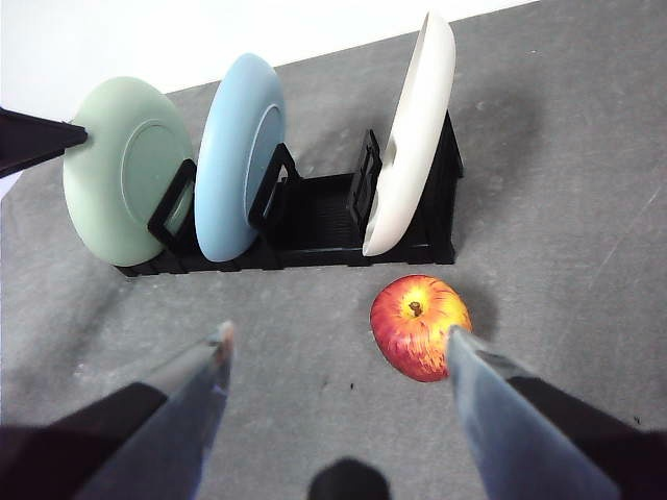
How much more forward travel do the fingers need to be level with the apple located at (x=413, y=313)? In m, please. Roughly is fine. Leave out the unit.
0.18
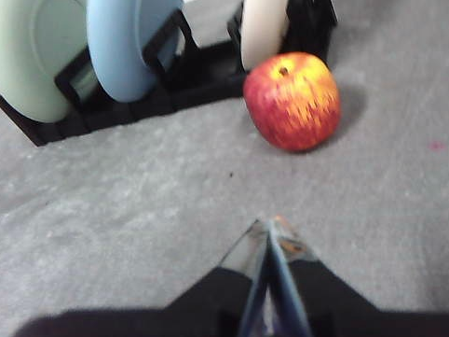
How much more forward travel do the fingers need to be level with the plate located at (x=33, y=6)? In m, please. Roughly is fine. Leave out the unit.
0.36
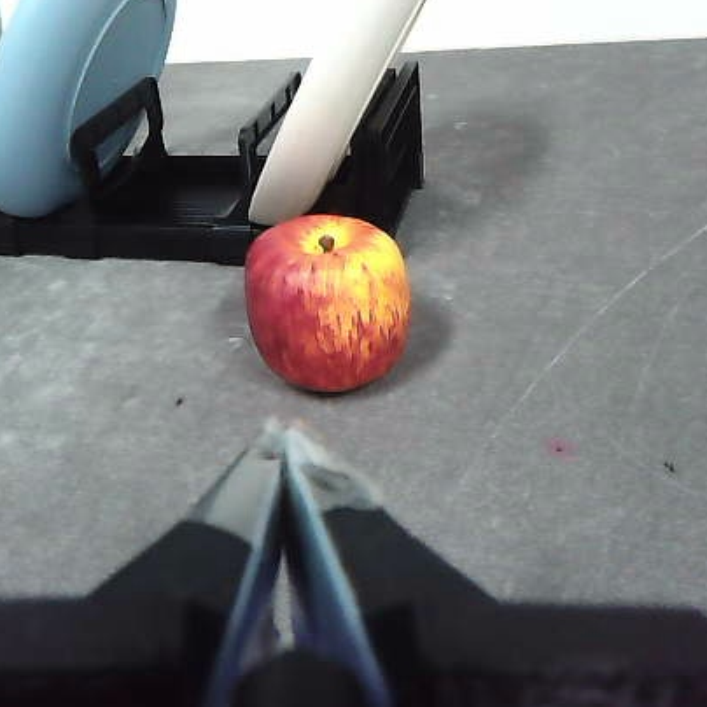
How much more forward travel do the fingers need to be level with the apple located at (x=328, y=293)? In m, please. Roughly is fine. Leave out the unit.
0.17
